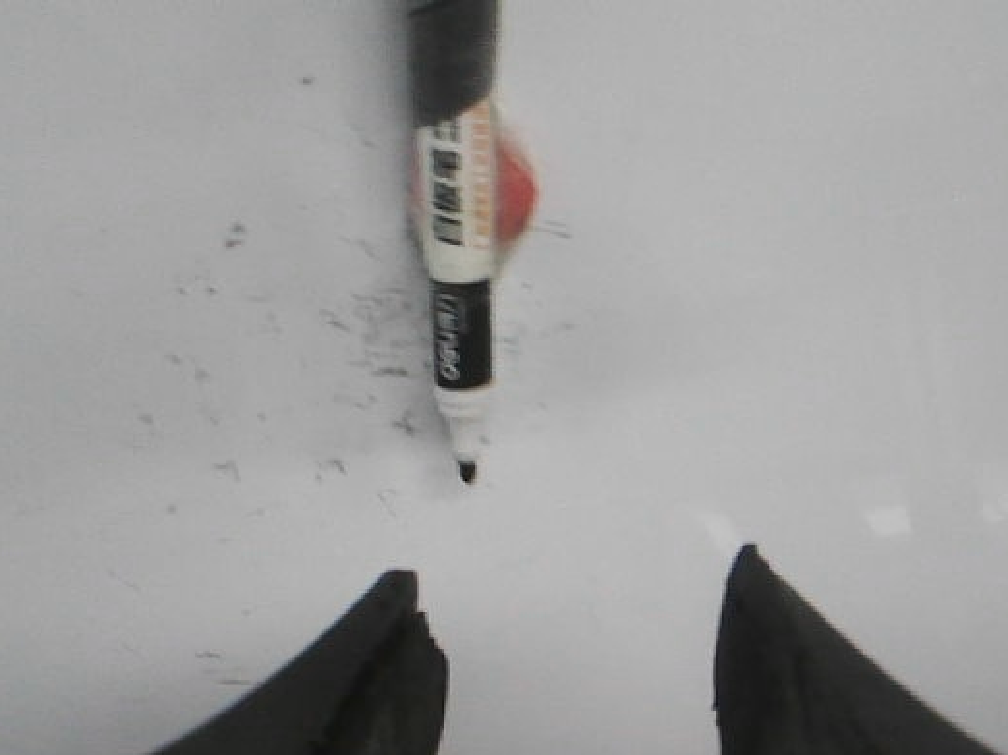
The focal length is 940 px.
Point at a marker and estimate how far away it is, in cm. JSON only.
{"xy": [454, 33], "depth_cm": 18.9}
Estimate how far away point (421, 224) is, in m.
0.211
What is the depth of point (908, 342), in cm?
25.6
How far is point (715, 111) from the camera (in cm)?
22.3
